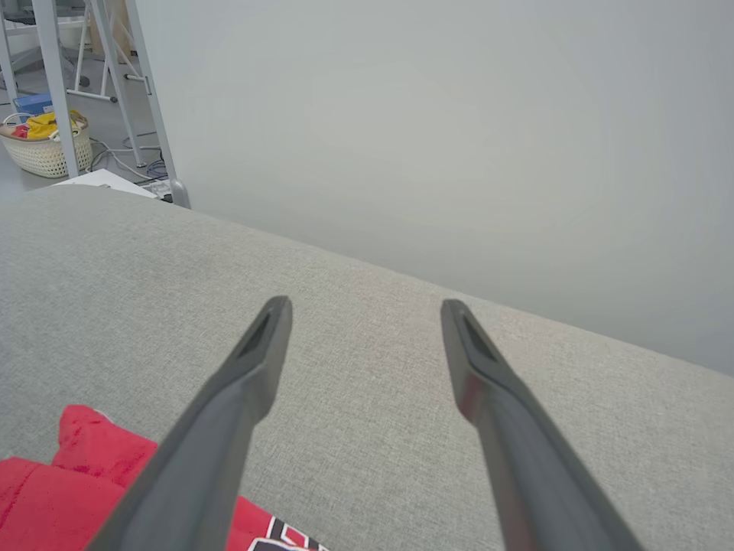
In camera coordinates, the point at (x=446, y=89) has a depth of 0.49 meters.
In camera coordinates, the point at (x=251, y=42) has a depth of 0.56 meters.
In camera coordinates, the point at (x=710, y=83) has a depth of 0.39 meters.
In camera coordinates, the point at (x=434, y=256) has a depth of 0.65 meters.
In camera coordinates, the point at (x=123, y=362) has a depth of 0.30 meters.
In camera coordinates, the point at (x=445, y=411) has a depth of 0.30 meters.
